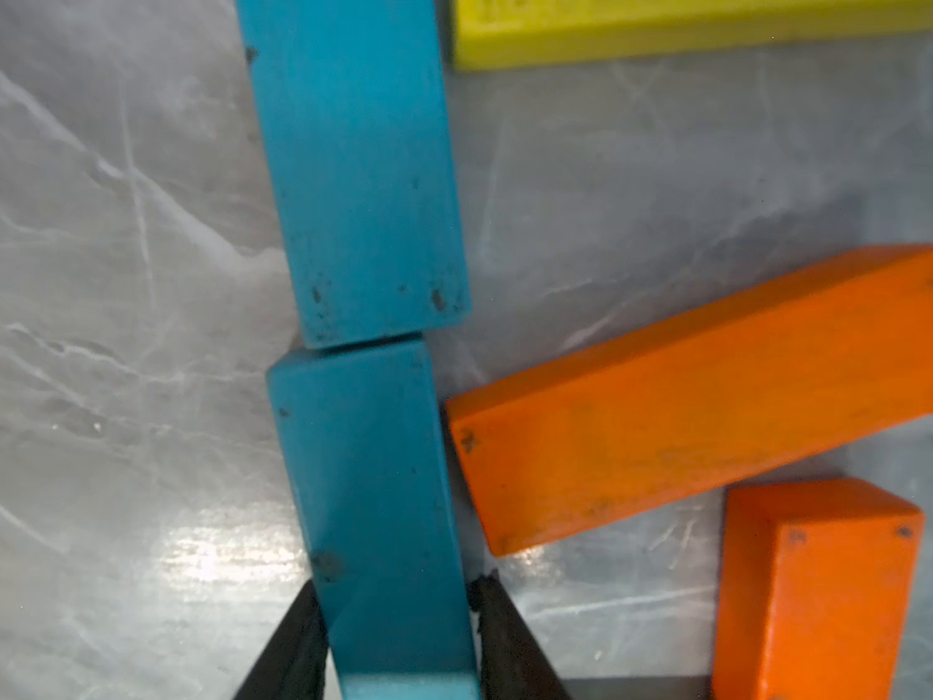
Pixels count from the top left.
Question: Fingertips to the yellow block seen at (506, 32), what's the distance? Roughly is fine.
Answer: Around 104 mm to the yellow block seen at (506, 32).

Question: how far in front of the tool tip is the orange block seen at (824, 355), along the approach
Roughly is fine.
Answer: 6 mm more.

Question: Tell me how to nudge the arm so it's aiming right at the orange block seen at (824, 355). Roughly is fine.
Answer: Slide 75 mm right and 55 mm up.

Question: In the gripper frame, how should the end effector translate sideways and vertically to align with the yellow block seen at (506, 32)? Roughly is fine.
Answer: The in-plane displacement from the gripper axis to the yellow block seen at (506, 32) amounts to 15 mm right and 101 mm up.

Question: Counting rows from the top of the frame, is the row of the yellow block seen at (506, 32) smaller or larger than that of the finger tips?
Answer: The row number is smaller for the yellow block seen at (506, 32).

